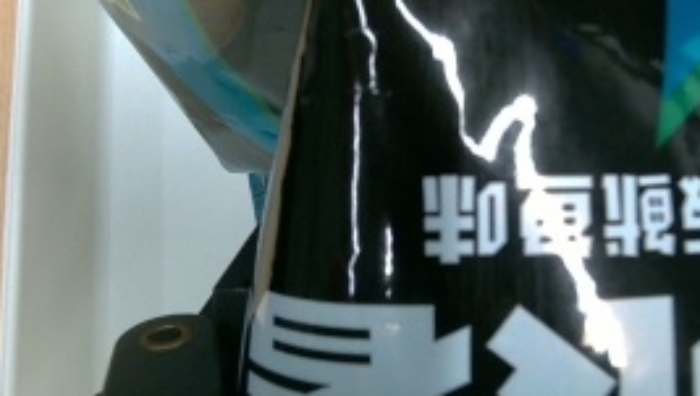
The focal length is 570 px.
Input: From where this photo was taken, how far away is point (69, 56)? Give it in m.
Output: 0.199 meters
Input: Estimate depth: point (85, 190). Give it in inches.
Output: 7.9 inches
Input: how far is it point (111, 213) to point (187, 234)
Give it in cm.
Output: 2.5 centimeters
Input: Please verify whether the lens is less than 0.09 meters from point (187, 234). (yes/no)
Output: No
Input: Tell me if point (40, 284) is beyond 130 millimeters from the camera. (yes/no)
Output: Yes
